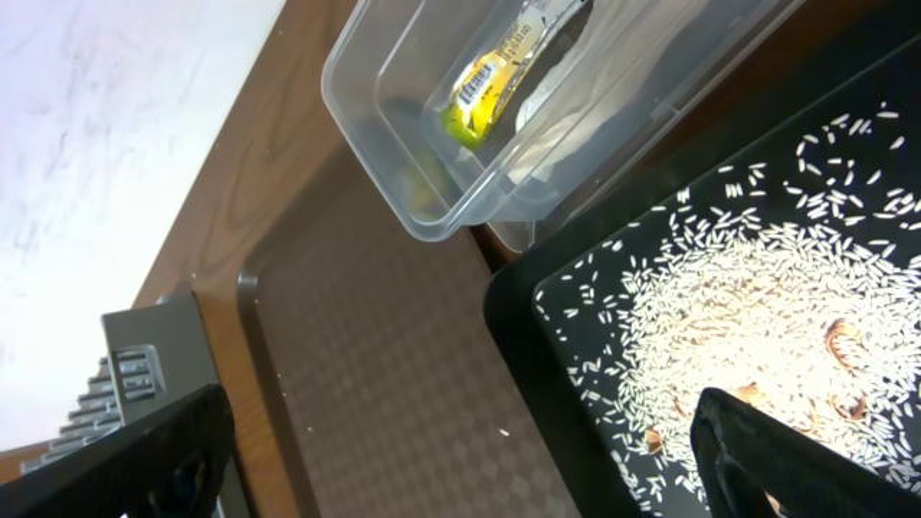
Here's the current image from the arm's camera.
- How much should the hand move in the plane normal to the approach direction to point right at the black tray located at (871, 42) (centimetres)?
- 17.0 centimetres to the right, then 7.2 centimetres up
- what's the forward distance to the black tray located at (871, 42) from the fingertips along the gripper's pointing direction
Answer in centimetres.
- 14.0 centimetres
